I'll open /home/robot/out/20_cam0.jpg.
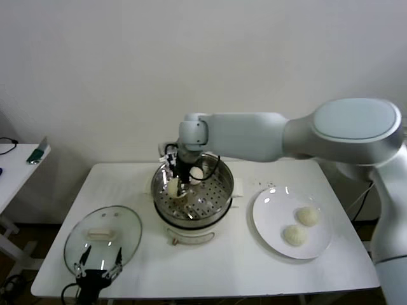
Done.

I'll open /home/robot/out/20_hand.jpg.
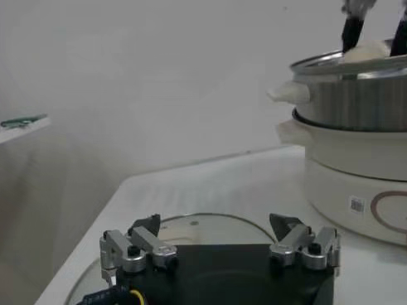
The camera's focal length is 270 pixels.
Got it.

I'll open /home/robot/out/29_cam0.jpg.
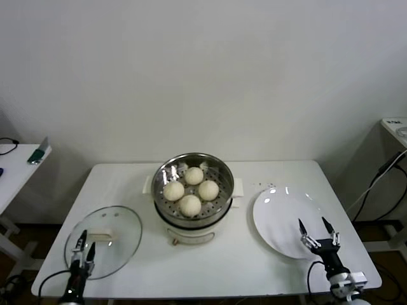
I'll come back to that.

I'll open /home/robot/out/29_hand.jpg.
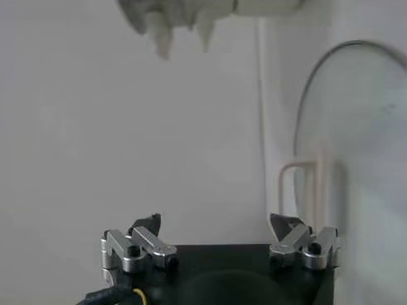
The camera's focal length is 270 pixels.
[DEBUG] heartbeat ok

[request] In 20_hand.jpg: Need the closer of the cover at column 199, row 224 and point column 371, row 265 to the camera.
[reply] Of the cover at column 199, row 224 and point column 371, row 265, the lower depth value goes to point column 371, row 265.
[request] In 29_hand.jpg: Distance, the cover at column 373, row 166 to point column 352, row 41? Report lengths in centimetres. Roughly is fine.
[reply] The actual distance between the cover at column 373, row 166 and point column 352, row 41 is close to 11 centimetres.
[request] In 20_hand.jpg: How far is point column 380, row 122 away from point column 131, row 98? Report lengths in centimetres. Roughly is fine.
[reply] Between point column 380, row 122 and point column 131, row 98, the distance is 56 centimetres.
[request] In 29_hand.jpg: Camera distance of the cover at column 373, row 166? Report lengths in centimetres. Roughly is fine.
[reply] Looking through the camera, the cover at column 373, row 166 is about 23 centimetres away.
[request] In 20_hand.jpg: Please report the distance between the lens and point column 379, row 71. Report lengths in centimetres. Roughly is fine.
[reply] Point column 379, row 71 sits 26 centimetres from the camera.
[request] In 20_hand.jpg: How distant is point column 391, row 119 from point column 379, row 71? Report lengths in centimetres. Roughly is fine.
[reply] The actual distance between point column 379, row 71 and point column 391, row 119 is close to 5 centimetres.
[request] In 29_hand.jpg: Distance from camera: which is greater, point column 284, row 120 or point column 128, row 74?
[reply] From the camera's viewpoint, the farther of point column 284, row 120 and point column 128, row 74 is point column 128, row 74.
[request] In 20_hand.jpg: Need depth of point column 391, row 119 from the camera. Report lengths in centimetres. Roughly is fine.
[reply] Point column 391, row 119 is at a depth of 27 centimetres.
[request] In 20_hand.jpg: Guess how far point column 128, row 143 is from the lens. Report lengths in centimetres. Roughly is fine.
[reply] Point column 128, row 143 appears at a camera distance of 73 centimetres.
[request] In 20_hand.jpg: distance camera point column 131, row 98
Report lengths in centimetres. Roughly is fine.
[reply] The photo places point column 131, row 98 at a depth of 69 centimetres.
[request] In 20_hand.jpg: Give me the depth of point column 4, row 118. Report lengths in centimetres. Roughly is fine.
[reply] The photo places point column 4, row 118 at a depth of 73 centimetres.
